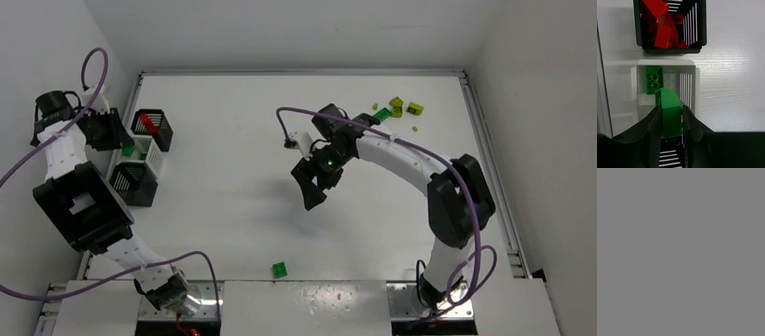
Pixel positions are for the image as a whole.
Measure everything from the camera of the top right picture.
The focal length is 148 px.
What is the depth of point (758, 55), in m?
0.32
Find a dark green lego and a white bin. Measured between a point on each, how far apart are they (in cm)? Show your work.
Dark green lego: at (670, 115), depth ≈ 14.0 cm
White bin: at (687, 66), depth ≈ 20.0 cm
Difference in the image plane ≈ 5.9 cm
Depth difference = 20.0 - 14.0 = 6.0 cm
Total distance = √(difference in the image plane² + depth difference²) = √(5.9² + 6.0²) = 8.4 cm
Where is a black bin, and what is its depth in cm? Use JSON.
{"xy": [702, 22], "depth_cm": 18.2}
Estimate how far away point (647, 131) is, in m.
0.08
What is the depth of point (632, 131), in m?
0.08
